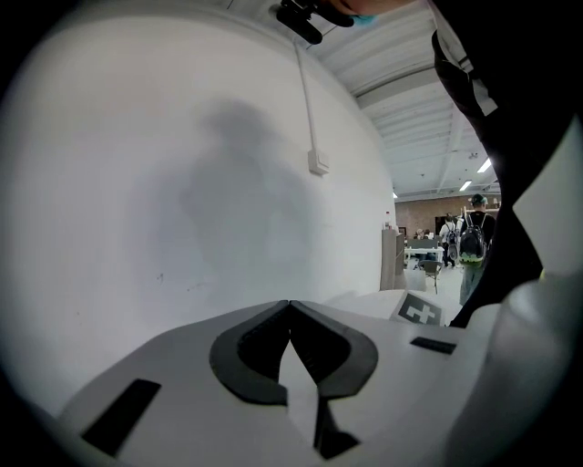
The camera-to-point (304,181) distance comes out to forty-nine centimetres.
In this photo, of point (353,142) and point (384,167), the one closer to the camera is point (353,142).
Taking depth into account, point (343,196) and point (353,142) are fifty-three centimetres apart.
